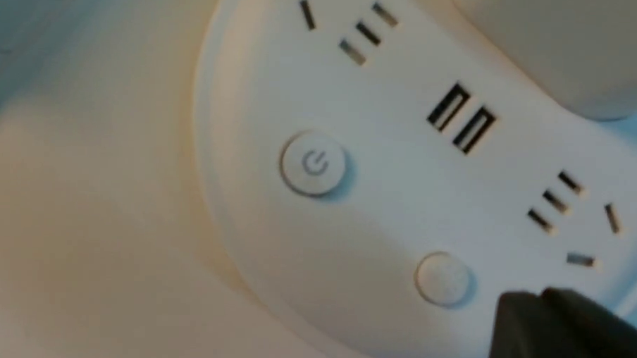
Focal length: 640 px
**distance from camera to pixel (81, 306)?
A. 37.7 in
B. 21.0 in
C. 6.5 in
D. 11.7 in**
C

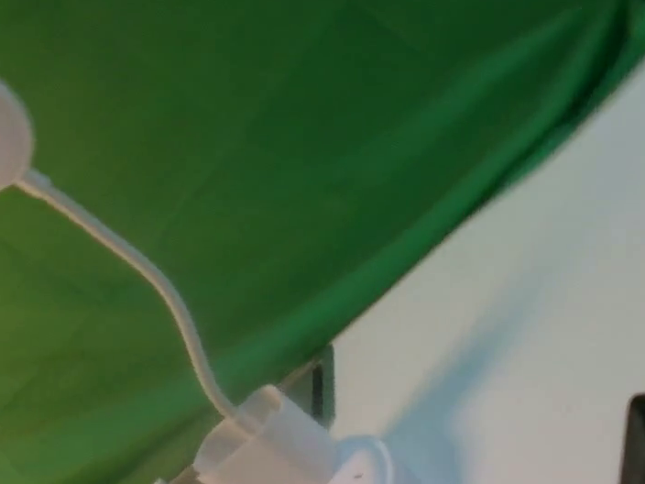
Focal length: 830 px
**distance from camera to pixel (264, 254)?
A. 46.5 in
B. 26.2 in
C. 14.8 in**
B

